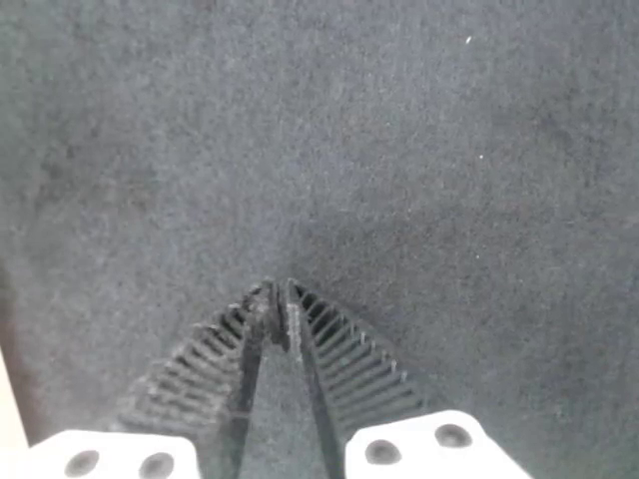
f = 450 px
Is it more than 6 cm from the camera to pixel x=466, y=245? (yes/no)
=> yes
I'm wondering how far pixel x=40, y=49 is from pixel x=519, y=76.
=> 13 cm or so.
At what distance from the camera does pixel x=232, y=298 appear?
=> It's about 13 cm away.
how far is it pixel x=402, y=331 to pixel x=547, y=182
=> About 6 cm apart.
For this image, is pixel x=547, y=182 less than 21 cm away from the camera? (yes/no)
=> yes
